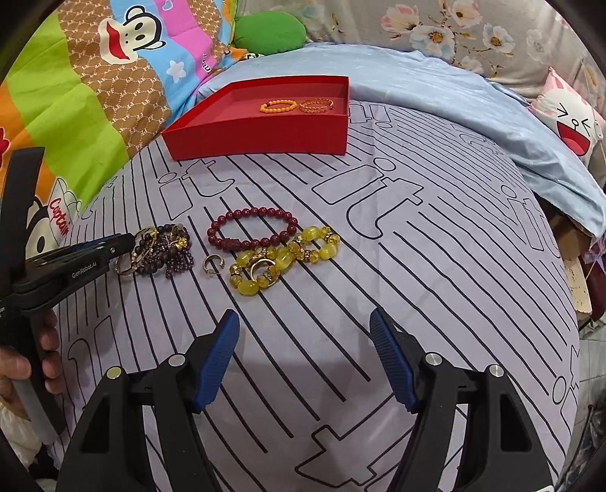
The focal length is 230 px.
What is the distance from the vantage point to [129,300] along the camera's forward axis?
15.7cm

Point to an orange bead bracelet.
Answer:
(277, 105)

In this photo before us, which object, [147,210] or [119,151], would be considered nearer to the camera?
[147,210]

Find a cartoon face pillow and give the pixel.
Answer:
(576, 125)

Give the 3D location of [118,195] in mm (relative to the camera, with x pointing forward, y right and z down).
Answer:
(249, -264, -85)

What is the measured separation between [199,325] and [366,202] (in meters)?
0.167

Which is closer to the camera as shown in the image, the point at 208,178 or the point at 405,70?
the point at 208,178

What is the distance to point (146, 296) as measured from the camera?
0.160 meters

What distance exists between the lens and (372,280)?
0.514 feet

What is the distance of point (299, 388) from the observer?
120 millimetres

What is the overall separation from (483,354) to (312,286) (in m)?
0.133

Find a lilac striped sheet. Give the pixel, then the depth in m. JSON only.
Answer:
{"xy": [417, 265], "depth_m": 0.160}

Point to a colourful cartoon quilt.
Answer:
[76,106]

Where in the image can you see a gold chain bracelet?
(317,104)

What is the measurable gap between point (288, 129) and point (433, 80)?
546 millimetres

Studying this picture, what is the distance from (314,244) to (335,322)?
62mm

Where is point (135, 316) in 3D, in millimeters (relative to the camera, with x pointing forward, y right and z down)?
(149, -136, 50)

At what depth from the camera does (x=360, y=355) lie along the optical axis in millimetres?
128

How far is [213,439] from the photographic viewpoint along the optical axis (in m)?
0.099

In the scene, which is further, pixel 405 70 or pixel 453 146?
pixel 405 70

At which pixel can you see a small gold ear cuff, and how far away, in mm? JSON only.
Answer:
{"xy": [214, 265], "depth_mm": 173}

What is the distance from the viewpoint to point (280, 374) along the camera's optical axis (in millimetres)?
125

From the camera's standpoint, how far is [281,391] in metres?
0.119
